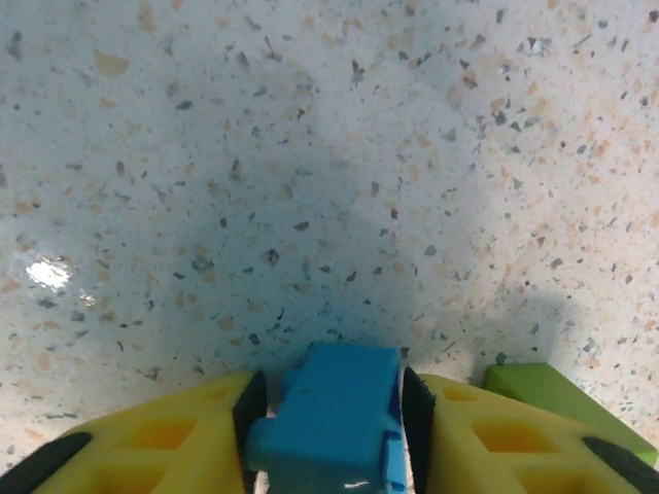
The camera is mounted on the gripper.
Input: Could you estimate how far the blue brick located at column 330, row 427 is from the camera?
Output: 2.8 in
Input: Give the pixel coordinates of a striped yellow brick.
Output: Striped yellow brick not found
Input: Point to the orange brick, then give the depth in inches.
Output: Orange brick not found
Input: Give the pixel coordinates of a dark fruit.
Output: Not in this picture
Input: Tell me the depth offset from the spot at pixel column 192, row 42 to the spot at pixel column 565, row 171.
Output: 0.9 in
